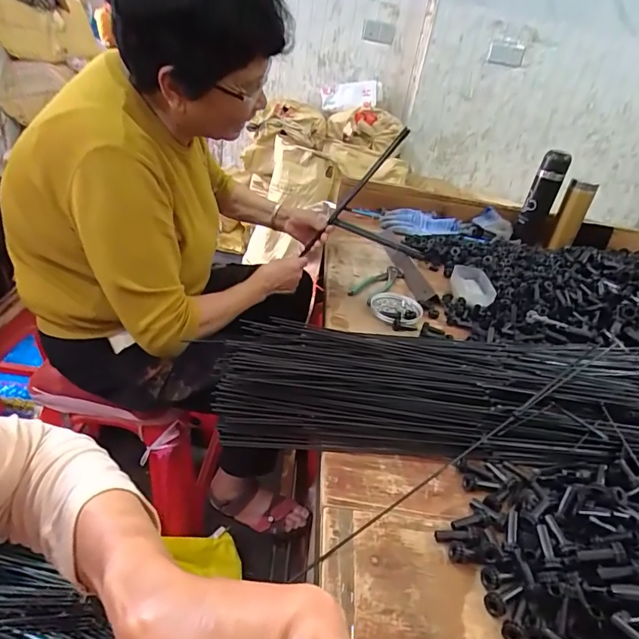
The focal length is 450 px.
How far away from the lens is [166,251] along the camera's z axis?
0.674m

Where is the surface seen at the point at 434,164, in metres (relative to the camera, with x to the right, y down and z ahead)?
(0.658, -0.887, 2.600)

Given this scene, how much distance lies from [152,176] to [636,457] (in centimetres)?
69.8

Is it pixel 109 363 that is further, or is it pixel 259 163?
pixel 259 163

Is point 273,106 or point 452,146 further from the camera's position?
point 452,146

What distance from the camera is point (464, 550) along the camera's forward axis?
419mm

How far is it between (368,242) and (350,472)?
0.618 meters

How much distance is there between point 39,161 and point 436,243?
0.759 m

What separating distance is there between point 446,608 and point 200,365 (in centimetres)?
56.9

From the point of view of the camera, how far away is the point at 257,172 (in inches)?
88.02

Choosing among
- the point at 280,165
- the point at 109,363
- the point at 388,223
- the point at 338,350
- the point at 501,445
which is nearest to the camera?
the point at 501,445

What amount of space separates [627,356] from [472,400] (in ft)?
1.116

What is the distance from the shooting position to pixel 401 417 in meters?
0.536

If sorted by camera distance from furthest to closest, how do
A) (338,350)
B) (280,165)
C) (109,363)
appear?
(280,165), (109,363), (338,350)

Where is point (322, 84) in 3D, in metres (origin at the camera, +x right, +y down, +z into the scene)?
(0.018, -1.257, 2.439)

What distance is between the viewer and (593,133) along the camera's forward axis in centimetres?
236.1

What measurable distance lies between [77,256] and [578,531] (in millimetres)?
749

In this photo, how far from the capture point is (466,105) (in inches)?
86.88

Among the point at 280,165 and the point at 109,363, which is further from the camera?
the point at 280,165

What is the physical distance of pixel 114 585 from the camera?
20.5 centimetres

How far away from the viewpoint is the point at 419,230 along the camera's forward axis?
1.133 metres

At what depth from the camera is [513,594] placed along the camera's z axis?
0.394m

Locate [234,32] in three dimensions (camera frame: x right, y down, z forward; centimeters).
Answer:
(-11.1, -37.4, 59.4)
